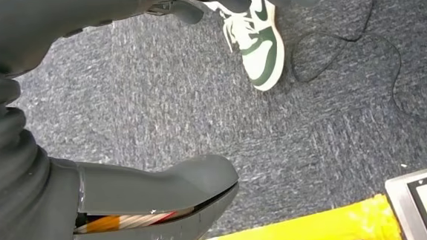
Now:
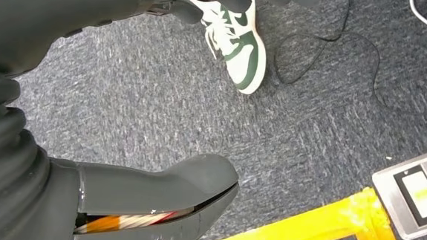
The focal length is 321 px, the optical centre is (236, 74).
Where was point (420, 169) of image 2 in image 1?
out of view
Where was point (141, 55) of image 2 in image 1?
[155, 43]
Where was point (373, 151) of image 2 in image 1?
[388, 157]
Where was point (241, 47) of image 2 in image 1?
[260, 43]
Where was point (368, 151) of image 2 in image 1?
[383, 157]
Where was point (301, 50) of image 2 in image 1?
[319, 48]
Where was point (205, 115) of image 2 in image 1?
[217, 108]
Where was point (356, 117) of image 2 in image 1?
[372, 121]
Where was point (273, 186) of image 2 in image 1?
[282, 185]
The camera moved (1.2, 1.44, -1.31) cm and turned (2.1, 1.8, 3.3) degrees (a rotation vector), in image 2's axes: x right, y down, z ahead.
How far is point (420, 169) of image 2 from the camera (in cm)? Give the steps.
Match in image 1: out of view, so can't triangulate
Depth by eye ≈ 57.8 cm
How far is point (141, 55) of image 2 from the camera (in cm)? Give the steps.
Match in image 1: (155, 43)
Lens distortion: small
Corrected for the turn = (155, 43) rotated by (-2.1, -1.8, -3.3) degrees = (143, 60)
Shift in y = 60 − 55 = 5 px, too small to triangulate
Depth by eye ≈ 86.5 cm
